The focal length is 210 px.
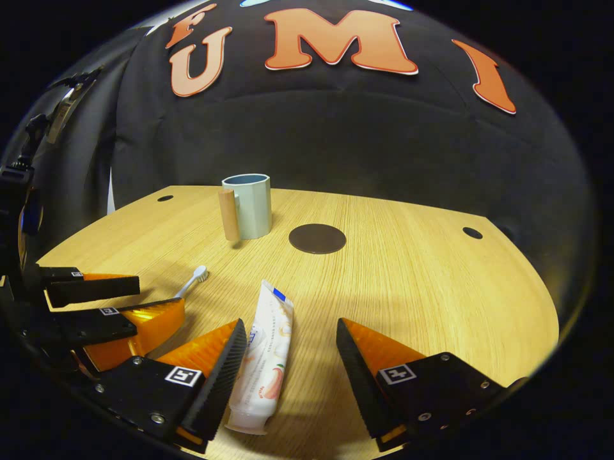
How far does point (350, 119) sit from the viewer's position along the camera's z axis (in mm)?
393

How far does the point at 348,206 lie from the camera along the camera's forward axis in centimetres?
45.1

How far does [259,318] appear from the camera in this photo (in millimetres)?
168

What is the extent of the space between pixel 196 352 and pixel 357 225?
1.119 ft

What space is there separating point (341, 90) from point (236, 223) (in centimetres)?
39.3

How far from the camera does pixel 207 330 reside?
164 mm

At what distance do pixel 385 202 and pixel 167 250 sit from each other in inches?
19.35

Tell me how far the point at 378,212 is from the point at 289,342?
36.5 centimetres

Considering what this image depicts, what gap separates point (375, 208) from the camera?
0.448 metres

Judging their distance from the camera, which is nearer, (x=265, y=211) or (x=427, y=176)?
(x=265, y=211)

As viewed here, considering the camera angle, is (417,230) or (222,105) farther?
(222,105)

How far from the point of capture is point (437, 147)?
0.365 meters

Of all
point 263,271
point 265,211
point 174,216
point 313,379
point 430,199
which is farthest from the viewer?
point 430,199

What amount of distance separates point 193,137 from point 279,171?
0.320 meters

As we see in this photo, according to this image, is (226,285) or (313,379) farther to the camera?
(226,285)

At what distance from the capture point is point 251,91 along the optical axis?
39.2 centimetres

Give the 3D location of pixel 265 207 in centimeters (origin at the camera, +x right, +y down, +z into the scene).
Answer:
(-6.4, -3.9, 30.8)

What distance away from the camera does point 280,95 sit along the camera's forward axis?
0.389 m

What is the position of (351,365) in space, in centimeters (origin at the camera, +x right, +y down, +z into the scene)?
(2.8, 8.8, 9.2)

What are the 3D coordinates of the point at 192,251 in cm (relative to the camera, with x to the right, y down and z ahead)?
(-17.8, 3.7, 28.4)

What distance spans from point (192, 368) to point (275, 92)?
0.559 metres

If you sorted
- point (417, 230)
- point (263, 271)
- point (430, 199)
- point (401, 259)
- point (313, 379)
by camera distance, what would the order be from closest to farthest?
point (313, 379), point (263, 271), point (401, 259), point (417, 230), point (430, 199)

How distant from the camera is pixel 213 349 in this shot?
0.091 m
